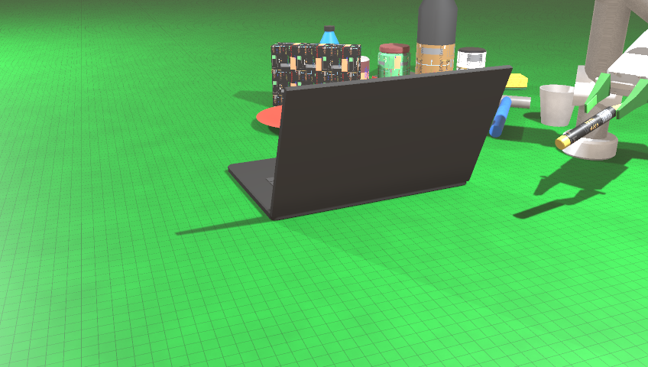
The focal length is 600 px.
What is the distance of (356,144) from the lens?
82.2 cm

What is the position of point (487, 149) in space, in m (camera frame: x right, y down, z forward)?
(0.313, -0.065, 1.155)

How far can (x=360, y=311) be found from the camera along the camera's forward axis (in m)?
0.64

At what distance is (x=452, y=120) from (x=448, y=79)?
7.7 cm

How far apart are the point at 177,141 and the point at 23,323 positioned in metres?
0.63

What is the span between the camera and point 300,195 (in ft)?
2.77

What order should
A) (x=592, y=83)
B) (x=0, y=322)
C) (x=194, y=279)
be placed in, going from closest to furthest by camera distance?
1. (x=0, y=322)
2. (x=194, y=279)
3. (x=592, y=83)

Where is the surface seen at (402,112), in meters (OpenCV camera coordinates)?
(0.106, -0.096, 0.817)

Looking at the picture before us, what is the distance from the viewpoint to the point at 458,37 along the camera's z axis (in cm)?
256.3

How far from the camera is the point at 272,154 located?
113.0cm

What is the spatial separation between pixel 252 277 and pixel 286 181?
0.16m

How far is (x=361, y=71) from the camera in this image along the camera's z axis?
1.45 metres

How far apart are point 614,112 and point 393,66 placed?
0.70 metres

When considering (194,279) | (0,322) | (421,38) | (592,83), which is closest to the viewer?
(0,322)

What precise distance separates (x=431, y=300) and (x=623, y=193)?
467 millimetres

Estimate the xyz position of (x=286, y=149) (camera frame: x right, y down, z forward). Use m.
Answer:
(-0.049, -0.044, 0.777)

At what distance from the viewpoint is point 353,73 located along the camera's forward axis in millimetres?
1380

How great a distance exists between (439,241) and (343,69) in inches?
26.94

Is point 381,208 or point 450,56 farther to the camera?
point 450,56

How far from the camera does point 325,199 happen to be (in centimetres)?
87.1

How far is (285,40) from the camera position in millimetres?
2500

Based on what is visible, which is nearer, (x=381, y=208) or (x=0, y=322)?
(x=0, y=322)

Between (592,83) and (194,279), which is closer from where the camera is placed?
(194,279)
